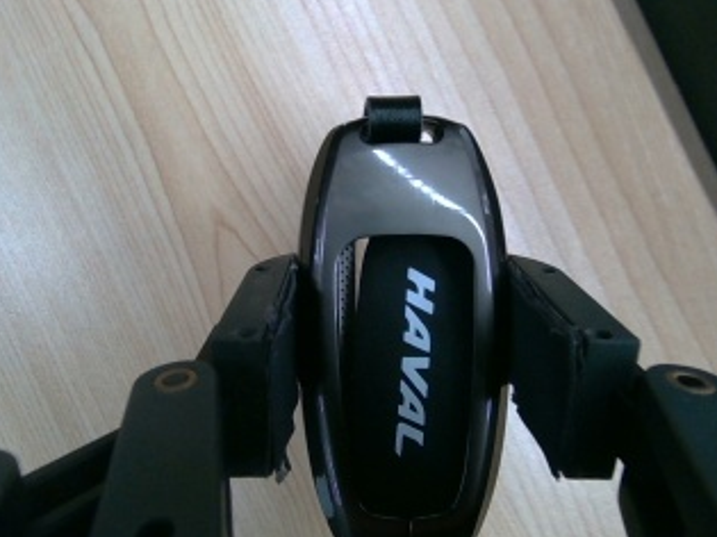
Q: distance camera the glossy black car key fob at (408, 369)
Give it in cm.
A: 8.4 cm
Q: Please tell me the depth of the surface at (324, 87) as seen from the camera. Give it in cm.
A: 16.7 cm
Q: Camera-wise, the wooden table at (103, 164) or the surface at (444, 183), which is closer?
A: the surface at (444, 183)
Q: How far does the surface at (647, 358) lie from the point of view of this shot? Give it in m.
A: 0.174 m
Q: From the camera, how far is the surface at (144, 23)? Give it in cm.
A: 16.3 cm
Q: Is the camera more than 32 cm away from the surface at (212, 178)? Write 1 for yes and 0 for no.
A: 0
